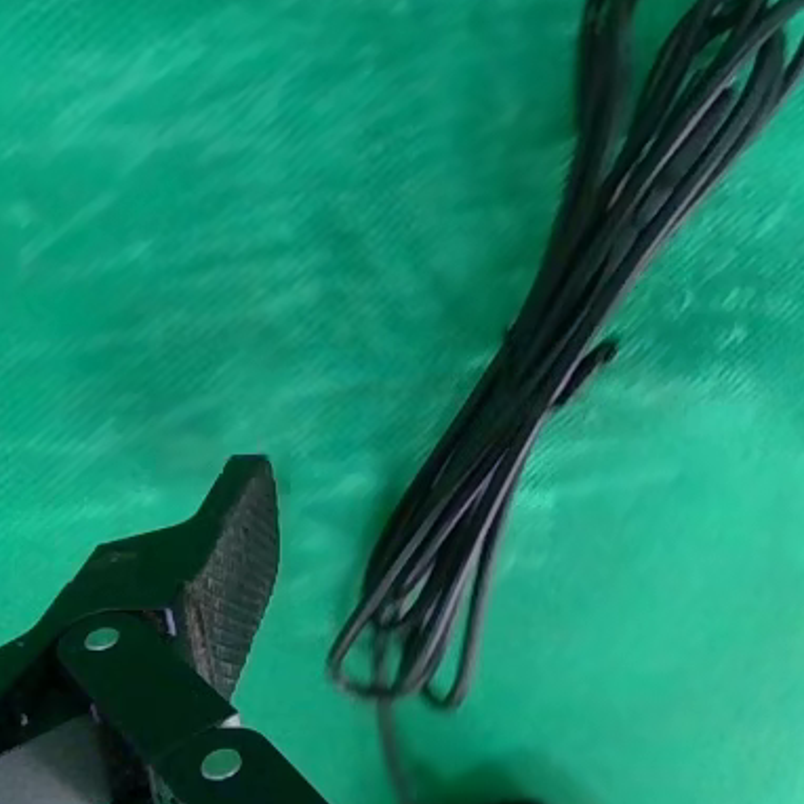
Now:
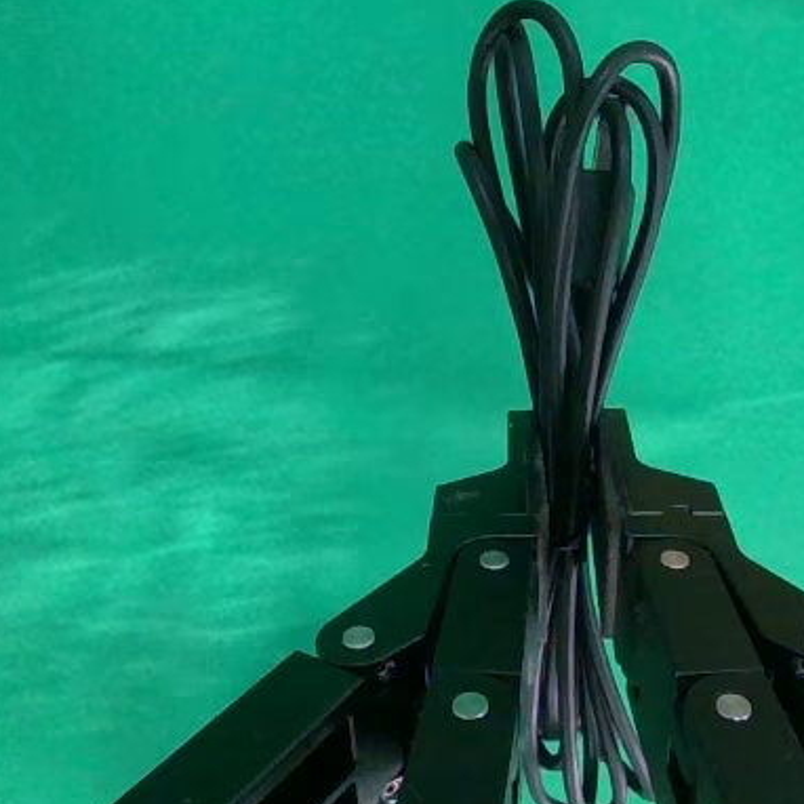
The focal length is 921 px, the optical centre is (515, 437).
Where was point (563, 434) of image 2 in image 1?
moved
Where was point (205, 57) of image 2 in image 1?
out of view
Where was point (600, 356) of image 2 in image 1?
moved
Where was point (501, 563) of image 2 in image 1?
on the gripper
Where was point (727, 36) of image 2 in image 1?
out of view
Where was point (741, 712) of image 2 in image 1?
on the gripper
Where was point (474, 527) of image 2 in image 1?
on the gripper
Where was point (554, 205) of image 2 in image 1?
moved
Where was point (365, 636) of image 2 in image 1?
on the gripper
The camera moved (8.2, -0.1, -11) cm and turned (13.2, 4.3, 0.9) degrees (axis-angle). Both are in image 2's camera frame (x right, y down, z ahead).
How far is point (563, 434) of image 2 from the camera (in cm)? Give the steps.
Same point in image 1: it moved, so can't triangulate
Depth by eye: about 14.2 cm
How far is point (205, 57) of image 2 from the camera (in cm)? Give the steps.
Same point in image 1: out of view, so can't triangulate
Depth by eye: about 25.4 cm
